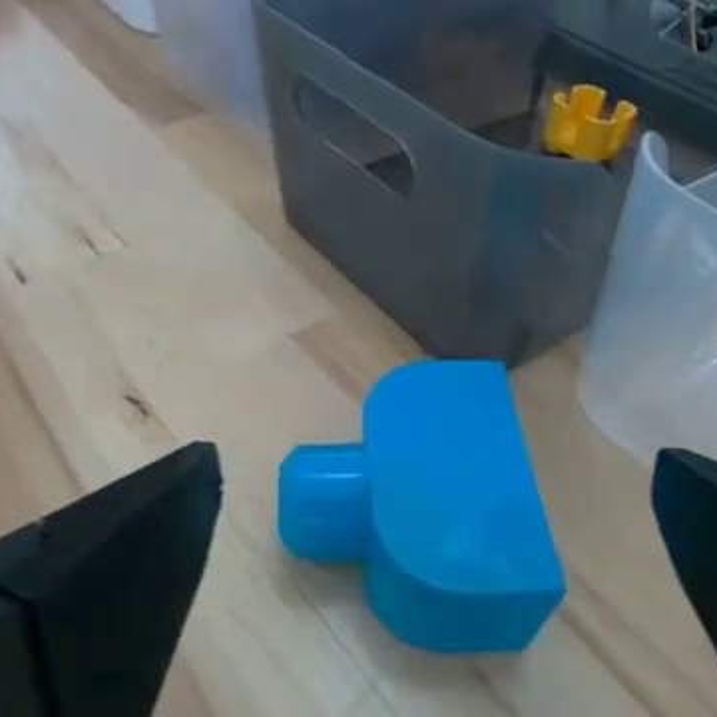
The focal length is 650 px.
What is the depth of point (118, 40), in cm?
36.0
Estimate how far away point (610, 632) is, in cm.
15.6
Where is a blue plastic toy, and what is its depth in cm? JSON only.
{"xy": [415, 500], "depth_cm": 13.9}
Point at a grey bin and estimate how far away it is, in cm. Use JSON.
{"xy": [465, 222], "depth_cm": 16.8}
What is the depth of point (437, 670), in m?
0.146
